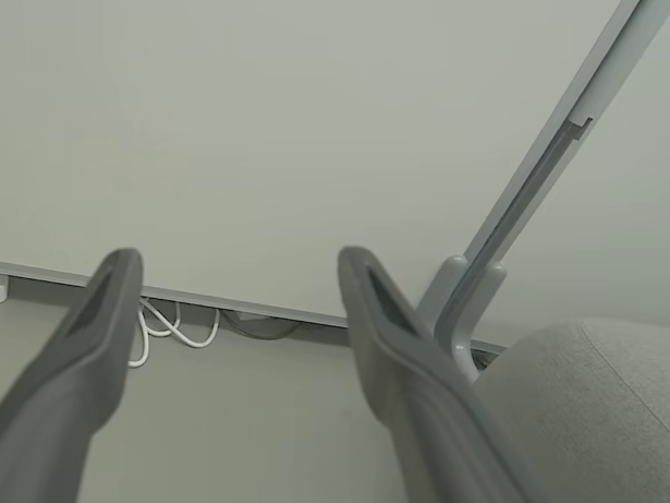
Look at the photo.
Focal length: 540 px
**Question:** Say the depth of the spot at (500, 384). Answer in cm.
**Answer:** roughly 66.4 centimetres

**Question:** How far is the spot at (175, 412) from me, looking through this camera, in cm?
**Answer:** roughly 71.1 centimetres

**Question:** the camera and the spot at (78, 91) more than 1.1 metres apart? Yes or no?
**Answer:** no

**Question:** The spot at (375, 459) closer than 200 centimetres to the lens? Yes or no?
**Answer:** yes

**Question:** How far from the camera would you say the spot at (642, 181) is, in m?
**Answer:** roughly 0.894 metres

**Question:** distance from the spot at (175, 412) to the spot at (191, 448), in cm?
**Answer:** roughly 5.7 centimetres

